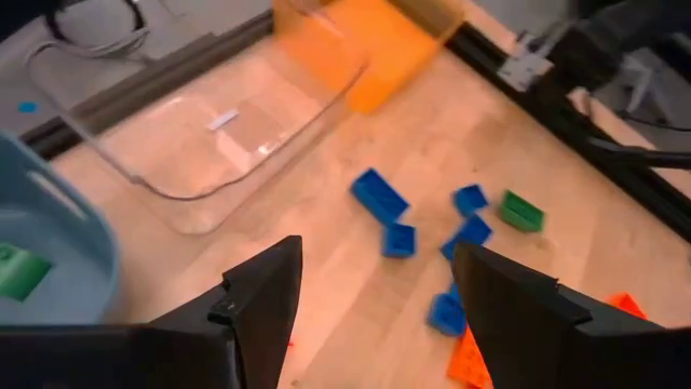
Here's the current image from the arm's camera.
(1) With a horizontal ruler's zero at the left edge of the photo, which has the larger reading, the green block near (x=519, y=212) or the blue block near (x=378, y=196)?
Solution: the green block
(2) Zoomed in at the top of this image and scrolling down, which of the orange block near (x=466, y=371) or the green block near (x=519, y=212) comes into view first?
Solution: the green block
(3) Would denying that the green block near (x=519, y=212) is to the right of the blue block near (x=378, y=196) be a mistake?
Solution: yes
